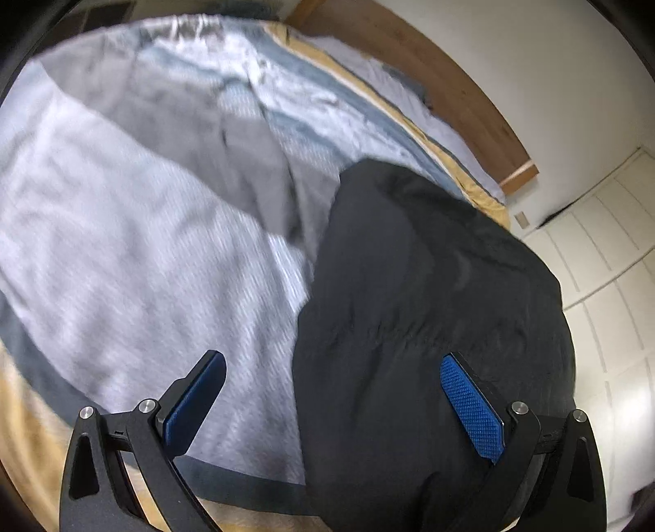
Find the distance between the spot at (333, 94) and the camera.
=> 56.2 centimetres.
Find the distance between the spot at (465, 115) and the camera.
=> 113.1 centimetres.
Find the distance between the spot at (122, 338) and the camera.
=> 10.1 centimetres.
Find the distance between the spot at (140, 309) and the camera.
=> 11.5 centimetres.
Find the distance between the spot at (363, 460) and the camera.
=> 10.9 centimetres.
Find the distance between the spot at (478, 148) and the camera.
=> 125.1 centimetres.
